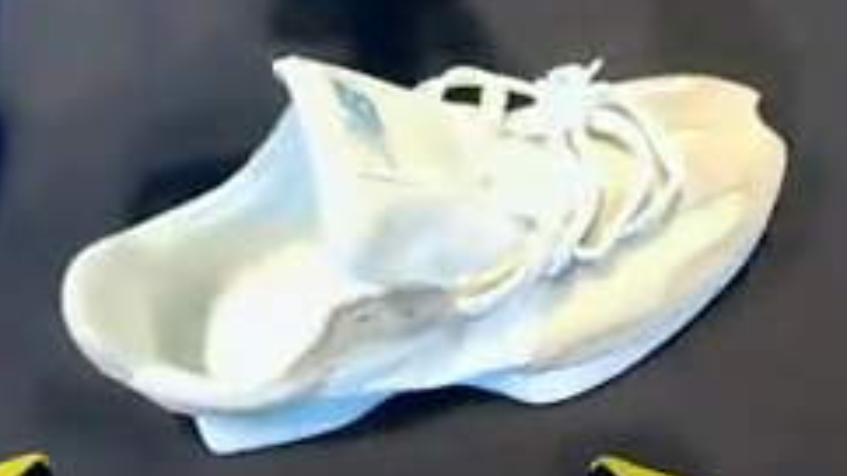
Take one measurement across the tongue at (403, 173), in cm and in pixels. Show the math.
Actual size ≈ 6.0 cm
Endpoints: (377, 81), (434, 283)
Apparent size = √((434 - 377)² + (283 - 81)²) = 210 px
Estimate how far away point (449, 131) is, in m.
0.22
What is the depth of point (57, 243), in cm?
43.3
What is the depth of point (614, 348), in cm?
26.1
